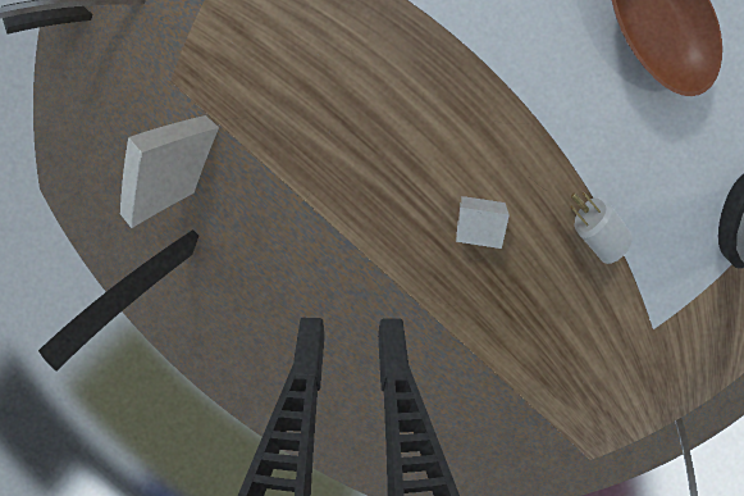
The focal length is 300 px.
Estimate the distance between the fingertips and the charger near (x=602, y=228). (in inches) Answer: Approximately 6.5 in
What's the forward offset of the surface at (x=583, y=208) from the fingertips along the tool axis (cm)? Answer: Approximately 7.0 cm
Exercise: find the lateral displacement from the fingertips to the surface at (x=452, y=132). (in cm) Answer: 6.8 cm to the right
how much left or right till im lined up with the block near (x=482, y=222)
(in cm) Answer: 8.7 cm to the right
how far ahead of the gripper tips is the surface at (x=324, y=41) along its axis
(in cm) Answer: Approximately 15.9 cm
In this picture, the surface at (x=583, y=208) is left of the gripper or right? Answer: Right
